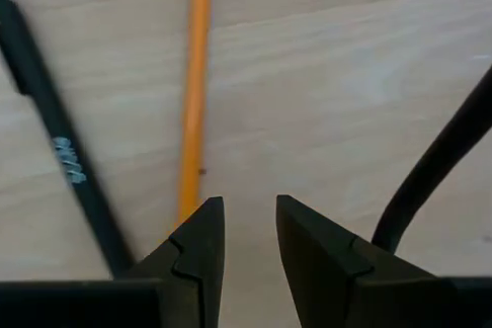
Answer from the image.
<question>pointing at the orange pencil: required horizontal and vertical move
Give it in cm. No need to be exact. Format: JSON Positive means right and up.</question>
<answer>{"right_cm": -2, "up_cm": 6}</answer>
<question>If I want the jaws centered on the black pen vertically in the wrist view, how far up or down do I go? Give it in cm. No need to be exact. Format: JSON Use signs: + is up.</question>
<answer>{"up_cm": 5}</answer>
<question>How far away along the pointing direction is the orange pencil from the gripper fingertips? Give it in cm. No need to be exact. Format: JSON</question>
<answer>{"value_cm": 5}</answer>
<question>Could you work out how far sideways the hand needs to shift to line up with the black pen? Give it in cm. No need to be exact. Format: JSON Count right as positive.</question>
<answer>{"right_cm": -9}</answer>
